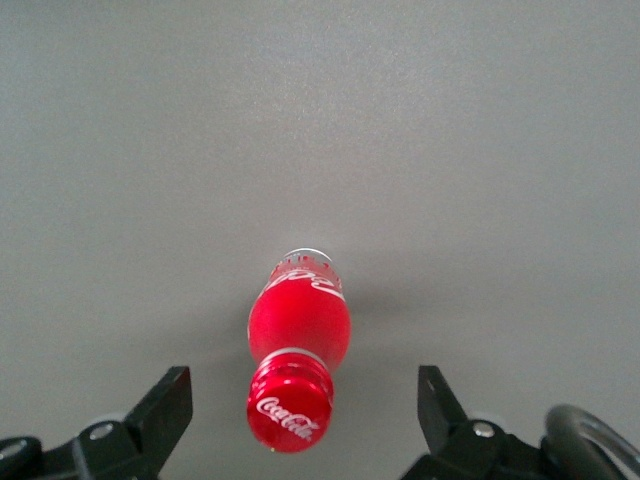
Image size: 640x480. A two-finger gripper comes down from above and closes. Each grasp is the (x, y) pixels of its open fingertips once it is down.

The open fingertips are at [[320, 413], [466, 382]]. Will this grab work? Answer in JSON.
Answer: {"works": false, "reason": "finger_hits_object"}

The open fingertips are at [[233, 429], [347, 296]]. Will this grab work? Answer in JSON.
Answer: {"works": true}

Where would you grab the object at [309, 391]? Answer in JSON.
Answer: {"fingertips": [[229, 360], [358, 374]]}

